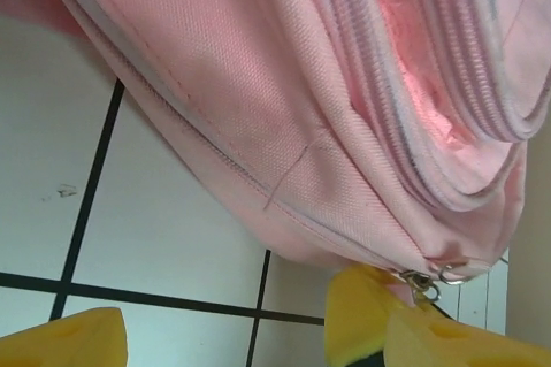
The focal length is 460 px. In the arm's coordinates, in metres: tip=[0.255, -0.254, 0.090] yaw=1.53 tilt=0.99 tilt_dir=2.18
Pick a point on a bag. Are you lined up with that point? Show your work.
Bag: at (341, 51)
Spot straight below the gripper: (60, 281)
Offset right in the image ≈ 0.021 m
Offset up in the image ≈ 0.062 m
Image right, in the arm's axes = (cos(yaw), sin(yaw)) = (cos(1.53), sin(1.53)) = (0.041, 0.999)
Image up, in the arm's axes = (-sin(yaw), cos(yaw)) = (-0.999, 0.041)
Move = offset right × image right + offset up × image up = 0.021 × (0.041, 0.999) + 0.062 × (-0.999, 0.041) = (-0.061, 0.024) m
Goal = tip + move = (0.255, -0.254) + (-0.061, 0.024) = (0.194, -0.230) m
Distance to move = √((-0.061)² + 0.024²) = 0.066 m
Lined up (within 0.02 m)? 0.066 ≥ 0.02, so no
